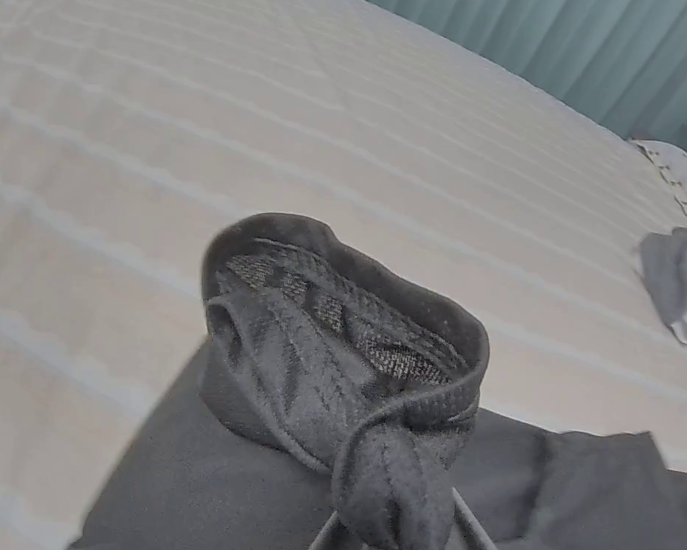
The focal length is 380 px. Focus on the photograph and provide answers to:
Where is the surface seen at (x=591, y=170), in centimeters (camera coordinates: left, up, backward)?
(-49.4, 21.7, -66.4)

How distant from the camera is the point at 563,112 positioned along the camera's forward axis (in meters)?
0.953

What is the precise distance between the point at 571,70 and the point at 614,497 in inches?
63.64

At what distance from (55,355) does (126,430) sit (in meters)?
0.058

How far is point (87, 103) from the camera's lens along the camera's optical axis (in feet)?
1.052

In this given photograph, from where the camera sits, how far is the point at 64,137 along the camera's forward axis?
11.18 inches

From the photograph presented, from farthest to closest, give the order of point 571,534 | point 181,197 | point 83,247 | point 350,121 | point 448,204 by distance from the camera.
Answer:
point 350,121
point 448,204
point 181,197
point 83,247
point 571,534

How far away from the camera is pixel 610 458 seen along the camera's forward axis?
8.52 inches

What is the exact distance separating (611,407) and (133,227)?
0.397 meters

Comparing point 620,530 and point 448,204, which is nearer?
point 620,530

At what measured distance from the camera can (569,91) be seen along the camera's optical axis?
1322 millimetres

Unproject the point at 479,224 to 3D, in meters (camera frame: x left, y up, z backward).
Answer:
(-0.139, 0.052, -0.379)

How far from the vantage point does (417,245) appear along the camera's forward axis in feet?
1.066

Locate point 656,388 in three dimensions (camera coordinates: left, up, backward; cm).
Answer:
(-30.9, -11.4, -29.8)

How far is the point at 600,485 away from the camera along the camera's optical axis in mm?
201

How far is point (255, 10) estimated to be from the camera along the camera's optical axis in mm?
648

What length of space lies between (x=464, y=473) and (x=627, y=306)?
330 mm

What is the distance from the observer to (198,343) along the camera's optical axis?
0.213m

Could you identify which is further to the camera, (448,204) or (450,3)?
(450,3)

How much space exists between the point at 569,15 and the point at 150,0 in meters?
1.408

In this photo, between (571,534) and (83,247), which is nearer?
(571,534)

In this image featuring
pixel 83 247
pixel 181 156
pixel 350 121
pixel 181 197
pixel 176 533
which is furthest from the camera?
pixel 350 121

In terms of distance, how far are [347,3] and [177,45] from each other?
71.3cm
